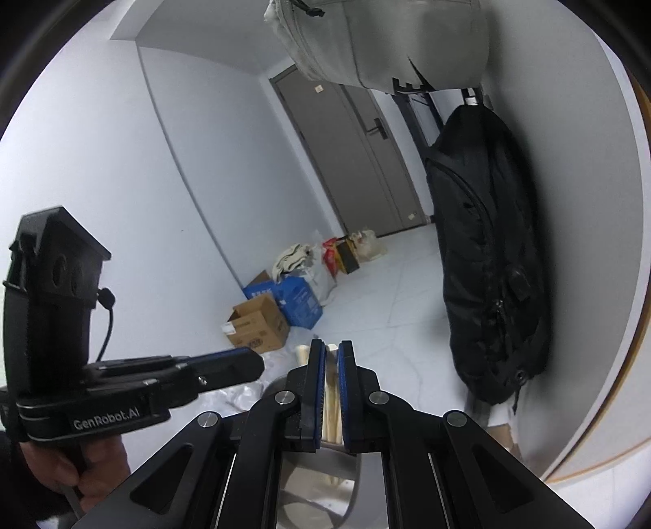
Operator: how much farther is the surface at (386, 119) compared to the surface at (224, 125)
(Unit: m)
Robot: 0.39 m
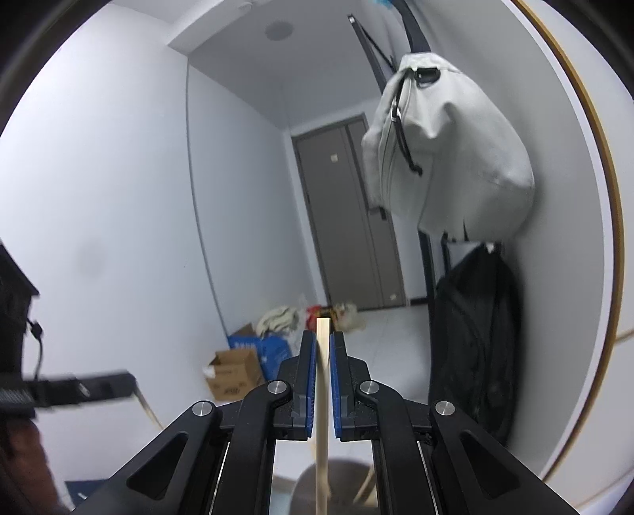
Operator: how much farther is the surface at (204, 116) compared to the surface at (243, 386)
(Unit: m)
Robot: 0.26 m
